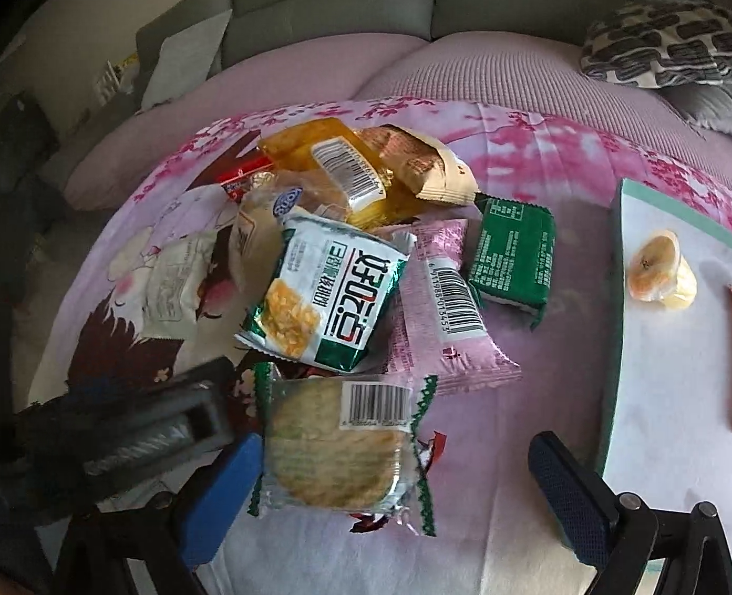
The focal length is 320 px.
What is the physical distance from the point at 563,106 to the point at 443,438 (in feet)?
1.28

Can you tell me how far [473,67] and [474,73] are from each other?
24mm

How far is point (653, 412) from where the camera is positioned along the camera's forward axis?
0.11 meters

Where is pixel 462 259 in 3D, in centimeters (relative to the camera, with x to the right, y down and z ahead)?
(4.8, -2.0, 15.8)

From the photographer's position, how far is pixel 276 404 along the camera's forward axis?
0.376 feet

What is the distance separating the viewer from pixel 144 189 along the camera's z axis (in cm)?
33.3

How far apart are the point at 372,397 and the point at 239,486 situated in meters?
0.06

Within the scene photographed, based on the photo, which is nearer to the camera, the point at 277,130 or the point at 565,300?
the point at 565,300

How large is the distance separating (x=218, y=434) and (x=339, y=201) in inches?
5.09

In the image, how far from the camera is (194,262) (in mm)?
214

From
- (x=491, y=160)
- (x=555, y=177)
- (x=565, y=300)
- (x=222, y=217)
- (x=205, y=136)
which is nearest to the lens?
(x=565, y=300)

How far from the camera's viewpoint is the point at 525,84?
12.33 inches

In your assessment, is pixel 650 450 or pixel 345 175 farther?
pixel 345 175

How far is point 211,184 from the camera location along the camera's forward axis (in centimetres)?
27.9

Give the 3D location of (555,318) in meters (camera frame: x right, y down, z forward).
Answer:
(0.099, 0.009, 0.149)

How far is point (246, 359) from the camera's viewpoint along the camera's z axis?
179 millimetres

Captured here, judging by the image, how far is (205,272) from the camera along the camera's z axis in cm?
22.1

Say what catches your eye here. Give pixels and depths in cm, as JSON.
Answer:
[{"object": "round cracker pack", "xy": [340, 445], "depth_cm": 10.2}, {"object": "cartoon-print cloth", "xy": [492, 571], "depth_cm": 9.2}, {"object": "white tray", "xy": [666, 387], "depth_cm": 11.0}]
